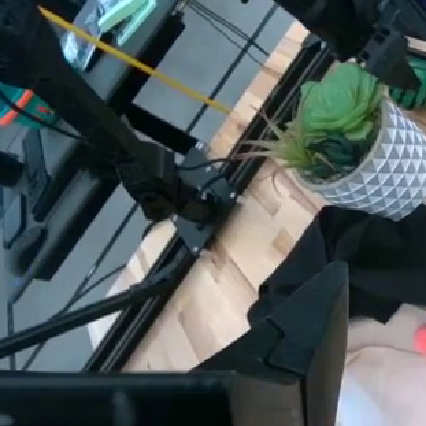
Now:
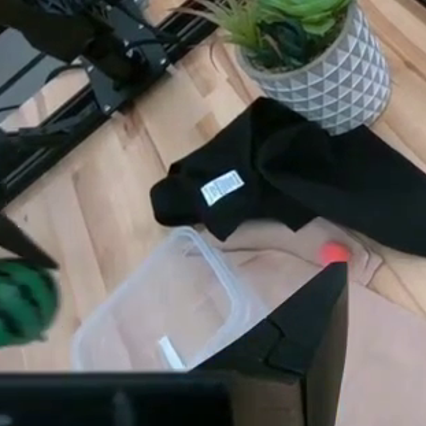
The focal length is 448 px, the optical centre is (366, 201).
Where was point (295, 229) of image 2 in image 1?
[384, 321]
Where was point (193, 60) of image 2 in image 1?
[257, 187]
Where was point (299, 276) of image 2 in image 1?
[399, 366]
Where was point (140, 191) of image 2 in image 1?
[238, 316]
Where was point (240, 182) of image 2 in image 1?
hidden
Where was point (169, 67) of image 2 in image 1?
[238, 199]
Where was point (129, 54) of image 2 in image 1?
[203, 197]
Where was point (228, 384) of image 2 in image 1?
on the gripper
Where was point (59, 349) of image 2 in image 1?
out of view
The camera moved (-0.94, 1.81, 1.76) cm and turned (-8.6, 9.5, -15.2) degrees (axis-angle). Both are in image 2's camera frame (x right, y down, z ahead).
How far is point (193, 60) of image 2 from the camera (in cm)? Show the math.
Match in image 1: (257, 187)
Lens distortion: small
Corrected for the turn = (257, 187) rotated by (8.6, -9.5, 15.2) degrees = (189, 76)
Disparity in y = 76 − 60 = 16 px
Pixels from centre = 76 − 201 = -125 px
Depth = (focal length × move down − pixels from centre × move ahead) ÷ disparity = (448 × 1.81 − (-125) × 1.76) ÷ 16 = (810.88 − (-220)) ÷ 16 = 1030.88 ÷ 16 = 64.4 cm
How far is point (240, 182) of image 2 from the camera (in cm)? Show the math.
Match in image 1: hidden, so can't triangulate
Depth by eye ≈ 46.6 cm
